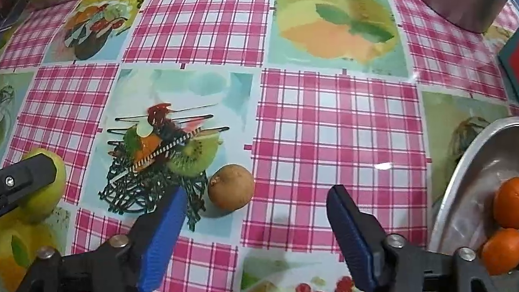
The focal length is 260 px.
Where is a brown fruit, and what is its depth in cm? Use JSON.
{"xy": [231, 187], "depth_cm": 13.9}
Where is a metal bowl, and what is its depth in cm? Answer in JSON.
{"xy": [466, 183], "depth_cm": 13.3}
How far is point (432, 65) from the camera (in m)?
0.186
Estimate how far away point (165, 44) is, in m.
0.209
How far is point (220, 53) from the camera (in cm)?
20.0
